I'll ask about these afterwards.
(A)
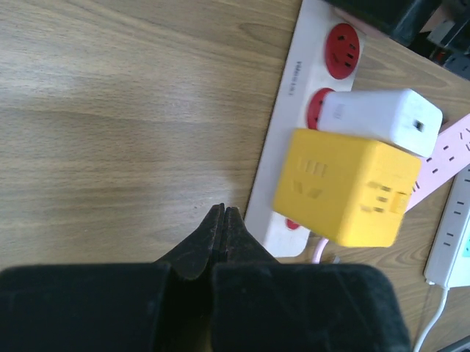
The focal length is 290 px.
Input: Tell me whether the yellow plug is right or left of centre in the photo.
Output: Right.
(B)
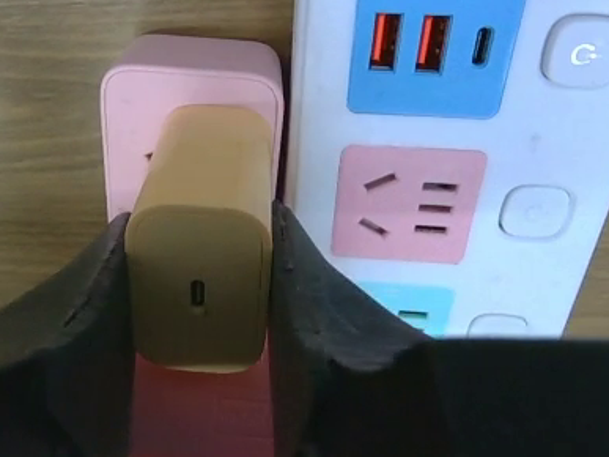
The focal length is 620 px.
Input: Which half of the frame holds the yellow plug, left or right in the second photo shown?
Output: Left.
